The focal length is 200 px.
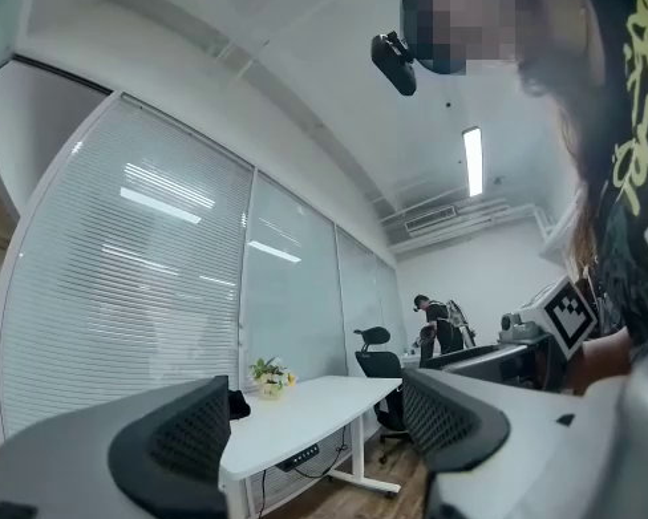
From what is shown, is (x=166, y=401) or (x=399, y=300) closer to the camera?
(x=166, y=401)

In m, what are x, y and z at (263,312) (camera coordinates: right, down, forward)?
(-0.371, 0.326, 1.170)

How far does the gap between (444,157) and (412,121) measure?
0.826 metres

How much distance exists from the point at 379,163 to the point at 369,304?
2.018 m

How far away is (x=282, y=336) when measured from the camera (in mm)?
1226

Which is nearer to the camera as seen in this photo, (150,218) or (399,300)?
(150,218)

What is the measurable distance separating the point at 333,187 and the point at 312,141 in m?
0.718

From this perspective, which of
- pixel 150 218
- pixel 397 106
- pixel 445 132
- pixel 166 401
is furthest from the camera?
pixel 445 132

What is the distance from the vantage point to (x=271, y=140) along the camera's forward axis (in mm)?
1771

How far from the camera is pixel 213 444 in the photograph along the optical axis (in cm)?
5.4

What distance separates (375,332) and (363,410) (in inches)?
33.82

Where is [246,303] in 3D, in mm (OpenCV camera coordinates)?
(-447, 251, 1087)

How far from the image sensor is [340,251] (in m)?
2.221

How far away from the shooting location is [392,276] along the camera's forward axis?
140.24 inches

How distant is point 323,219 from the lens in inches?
83.84

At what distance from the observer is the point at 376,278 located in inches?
114.16

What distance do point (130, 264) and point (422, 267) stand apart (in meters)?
4.060

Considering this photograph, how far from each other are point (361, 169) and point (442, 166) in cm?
127.0

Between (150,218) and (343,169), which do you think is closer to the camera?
(150,218)

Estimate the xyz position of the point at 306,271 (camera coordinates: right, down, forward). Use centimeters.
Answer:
(-14.7, 9.8, 163.1)

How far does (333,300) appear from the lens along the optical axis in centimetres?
183.0

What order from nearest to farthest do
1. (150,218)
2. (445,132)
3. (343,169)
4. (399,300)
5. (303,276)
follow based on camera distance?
(150,218) → (303,276) → (445,132) → (343,169) → (399,300)

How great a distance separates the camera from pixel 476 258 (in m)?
3.105
